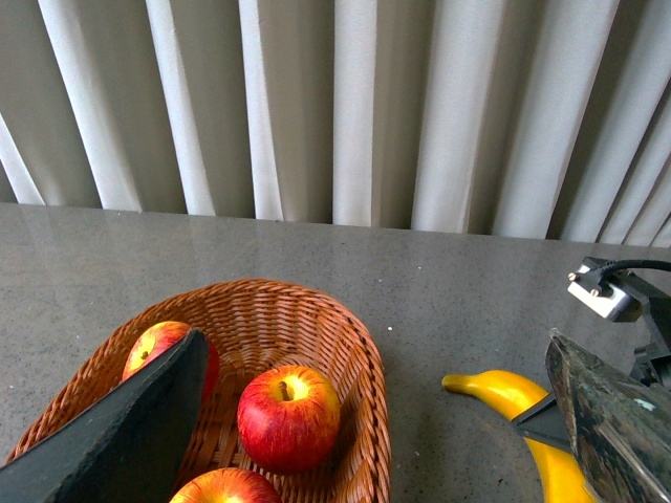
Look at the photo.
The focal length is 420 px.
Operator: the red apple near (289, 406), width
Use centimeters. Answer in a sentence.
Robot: I'd put it at 7.0 cm.
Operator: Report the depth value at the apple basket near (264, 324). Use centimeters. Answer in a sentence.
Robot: I'd estimate 43.0 cm.
